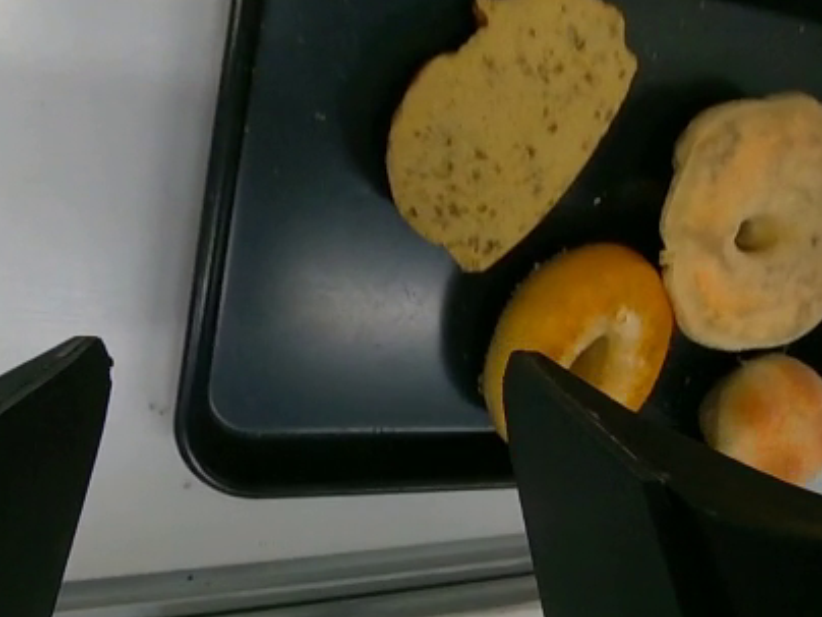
Query: If the gripper and the orange doughnut were listed in the camera's left-to-right order, would the orange doughnut come first?
Result: no
Query: Which of the gripper's sides, right or left, faces the bagel from the wrist camera's view?
Result: right
Query: Scanning the image like a line of Arabic text, which would you come to first, the orange doughnut or the bagel?
Result: the bagel
